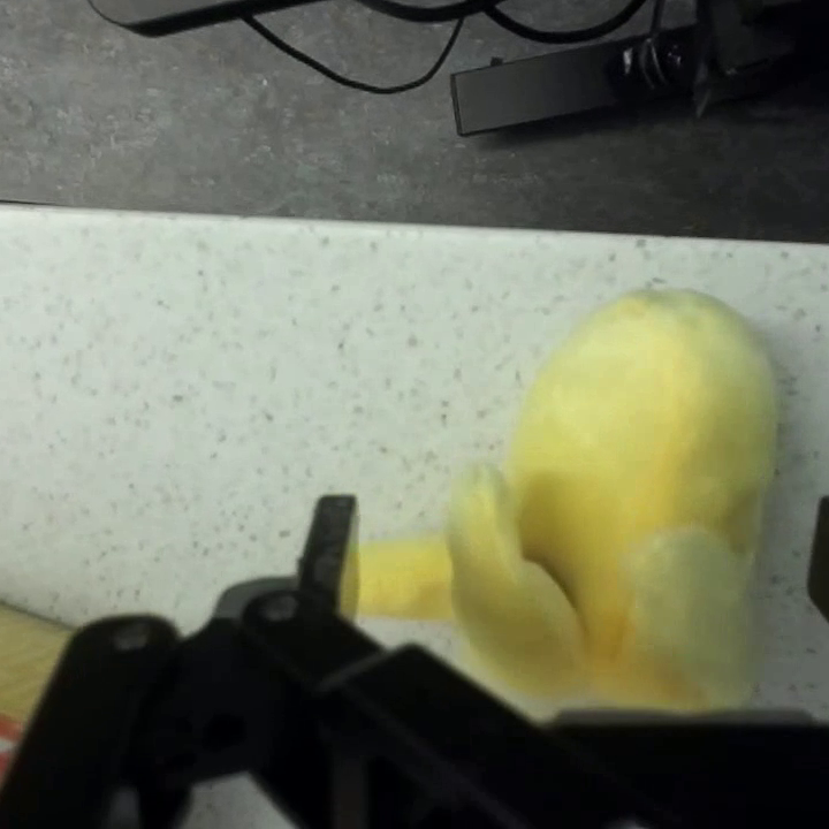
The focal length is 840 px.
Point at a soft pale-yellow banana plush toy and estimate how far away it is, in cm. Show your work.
Location: (585, 568)
Edge pixels: (547, 704), (585, 321)
Span in pixels = √((585 − 547)² + (704 − 321)²) = 385 px
Real span ≈ 7.7 cm
Depth = focal length × real span / span in pixels = 840 × 7.7 / 385 = 16.8 cm
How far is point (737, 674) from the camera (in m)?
0.153
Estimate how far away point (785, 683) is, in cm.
20.1
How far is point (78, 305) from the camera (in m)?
0.240
